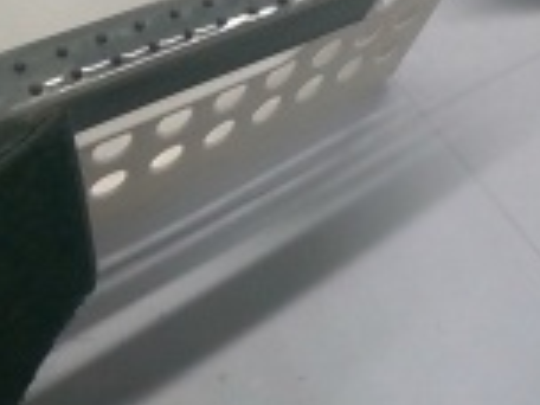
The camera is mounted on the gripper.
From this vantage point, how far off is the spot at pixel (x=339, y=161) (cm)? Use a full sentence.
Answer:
The distance between the lens and the spot at pixel (x=339, y=161) is 22.4 cm.
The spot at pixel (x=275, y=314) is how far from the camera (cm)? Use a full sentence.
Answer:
Looking through the camera, the spot at pixel (x=275, y=314) is about 19.7 cm away.
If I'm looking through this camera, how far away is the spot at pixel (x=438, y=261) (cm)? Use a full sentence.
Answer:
Relative to the camera, the spot at pixel (x=438, y=261) sits at a depth of 21.3 cm.
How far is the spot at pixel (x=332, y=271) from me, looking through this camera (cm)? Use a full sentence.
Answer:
The spot at pixel (x=332, y=271) has a depth from the camera of 20.5 cm.
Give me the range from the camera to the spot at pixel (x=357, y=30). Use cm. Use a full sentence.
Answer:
Looking through the camera, the spot at pixel (x=357, y=30) is about 19.2 cm away.
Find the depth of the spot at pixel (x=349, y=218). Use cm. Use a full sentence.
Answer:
Along the camera's viewing axis, the spot at pixel (x=349, y=218) is 21.5 cm out.
